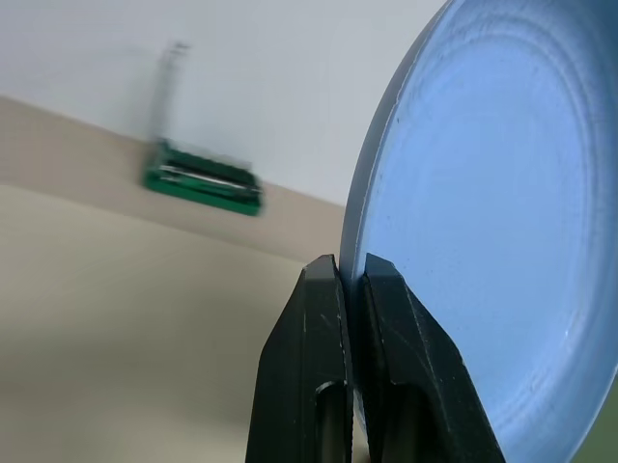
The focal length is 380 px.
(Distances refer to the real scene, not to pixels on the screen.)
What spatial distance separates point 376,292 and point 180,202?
17.35 inches

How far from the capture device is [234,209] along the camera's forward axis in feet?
1.679

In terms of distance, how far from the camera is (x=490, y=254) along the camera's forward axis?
0.146 metres

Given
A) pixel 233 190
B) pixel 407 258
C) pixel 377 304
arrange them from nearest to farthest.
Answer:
pixel 377 304 < pixel 407 258 < pixel 233 190

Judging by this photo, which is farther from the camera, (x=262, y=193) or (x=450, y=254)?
(x=262, y=193)

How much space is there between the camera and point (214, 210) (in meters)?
0.495

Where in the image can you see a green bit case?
[202, 181]

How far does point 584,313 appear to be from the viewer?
19.5 cm

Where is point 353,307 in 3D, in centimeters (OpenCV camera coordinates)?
(0.9, 1.6, 8.1)

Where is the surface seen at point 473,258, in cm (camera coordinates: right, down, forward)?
(6.0, 0.9, 14.0)

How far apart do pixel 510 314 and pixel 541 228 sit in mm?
41

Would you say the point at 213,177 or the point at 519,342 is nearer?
the point at 519,342

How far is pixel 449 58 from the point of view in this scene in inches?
4.52

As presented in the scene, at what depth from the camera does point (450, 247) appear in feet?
0.432

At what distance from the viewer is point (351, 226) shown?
0.084 metres

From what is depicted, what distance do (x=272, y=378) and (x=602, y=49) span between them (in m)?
0.190

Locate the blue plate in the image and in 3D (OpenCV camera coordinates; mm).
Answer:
(484, 222), at (64, -4, 141)

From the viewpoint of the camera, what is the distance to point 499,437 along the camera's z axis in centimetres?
16.0
